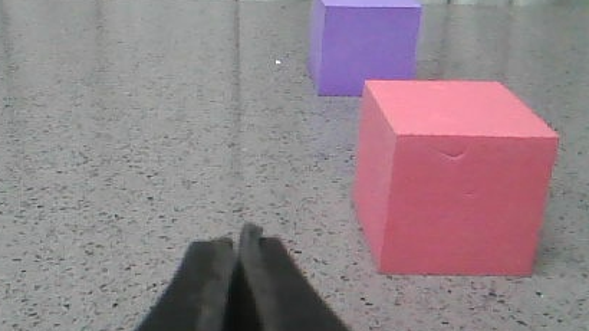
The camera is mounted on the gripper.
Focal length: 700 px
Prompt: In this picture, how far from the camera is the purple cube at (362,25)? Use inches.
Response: About 17.5 inches

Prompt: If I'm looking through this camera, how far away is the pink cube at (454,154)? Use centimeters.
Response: About 25.8 centimeters

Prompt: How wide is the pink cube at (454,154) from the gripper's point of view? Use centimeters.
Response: About 7.8 centimeters

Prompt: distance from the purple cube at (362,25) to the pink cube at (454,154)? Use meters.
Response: About 0.201 meters

